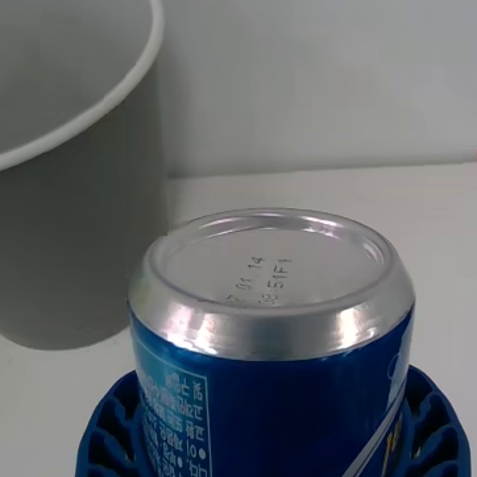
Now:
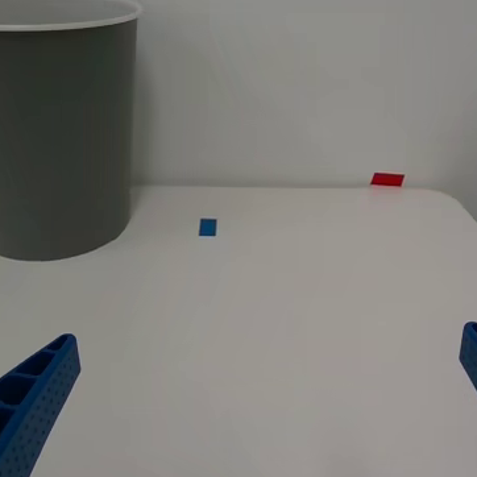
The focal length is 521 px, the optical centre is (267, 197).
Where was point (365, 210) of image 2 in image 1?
out of view
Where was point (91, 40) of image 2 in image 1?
[88, 146]
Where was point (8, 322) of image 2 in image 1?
out of view
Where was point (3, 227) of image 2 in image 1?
[14, 333]
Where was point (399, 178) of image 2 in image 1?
out of view
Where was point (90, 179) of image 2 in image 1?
[119, 277]
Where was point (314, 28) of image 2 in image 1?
out of view
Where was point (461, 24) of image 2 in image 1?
out of view
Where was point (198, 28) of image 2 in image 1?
out of view
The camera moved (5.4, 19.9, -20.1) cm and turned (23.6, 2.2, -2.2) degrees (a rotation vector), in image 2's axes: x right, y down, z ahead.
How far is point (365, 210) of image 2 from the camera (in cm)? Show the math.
In image 1: out of view, so can't triangulate
Depth by eye ≈ 65.2 cm
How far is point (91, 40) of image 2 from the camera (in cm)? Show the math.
In image 1: (88, 146)
Lens distortion: small
With the camera's turn undone = (88, 146) rotated by (-23.6, -2.2, 2.2) degrees = (55, 359)
Parallax in y = 359 - 40 = 319 px
Pixels from centre = 359 - 197 = 162 px
Depth = (focal length * move down - pixels from centre * move ahead) / parallax = (521 * 19.9 - 162 * (-20.1)) / 319 = (10367.9 - (-3256.2)) / 319 = 13624.1 / 319 = 42.7 cm
